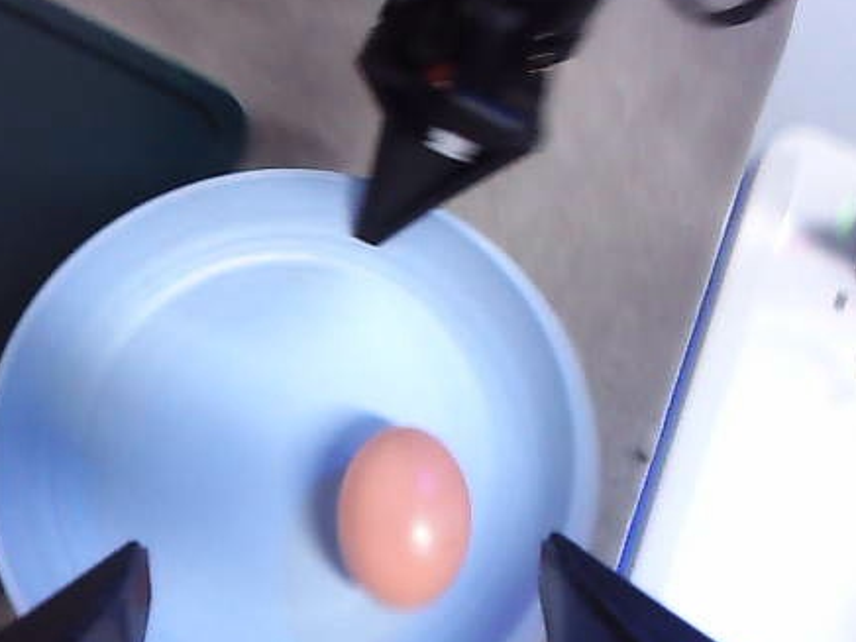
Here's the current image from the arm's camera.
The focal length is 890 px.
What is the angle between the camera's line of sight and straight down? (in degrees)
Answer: 24
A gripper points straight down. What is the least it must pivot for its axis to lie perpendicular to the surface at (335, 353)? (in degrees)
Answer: 3
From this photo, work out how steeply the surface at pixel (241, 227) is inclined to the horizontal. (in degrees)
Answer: 51
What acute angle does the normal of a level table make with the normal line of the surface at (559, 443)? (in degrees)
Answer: 53
